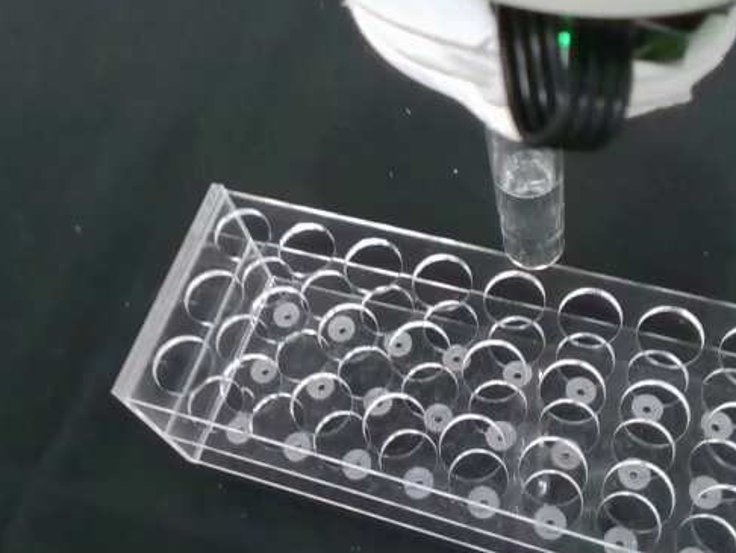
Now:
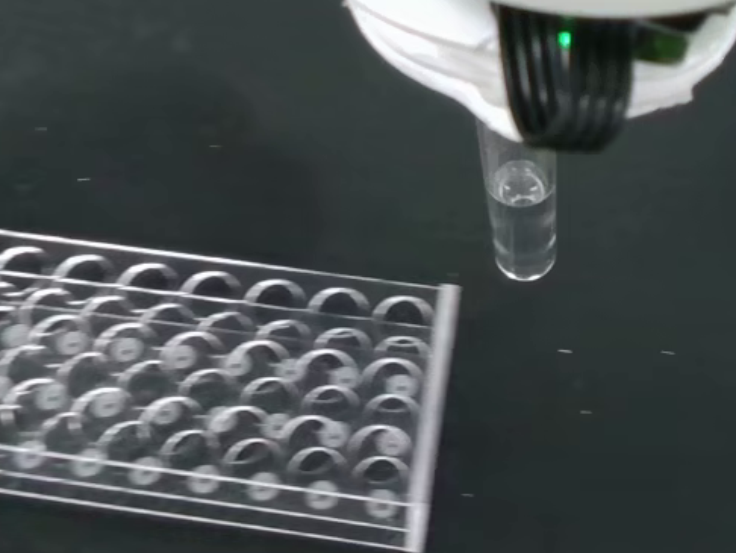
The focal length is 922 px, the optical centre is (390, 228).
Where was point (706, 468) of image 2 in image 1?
out of view
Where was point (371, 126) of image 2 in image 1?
out of view
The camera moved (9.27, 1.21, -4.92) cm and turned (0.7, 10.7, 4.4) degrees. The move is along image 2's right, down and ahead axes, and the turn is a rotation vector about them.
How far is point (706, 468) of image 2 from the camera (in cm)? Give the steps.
In image 1: out of view, so can't triangulate
Estimated depth ≈ 37.8 cm
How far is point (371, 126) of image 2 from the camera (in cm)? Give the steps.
In image 1: out of view, so can't triangulate
Estimated depth ≈ 46.2 cm
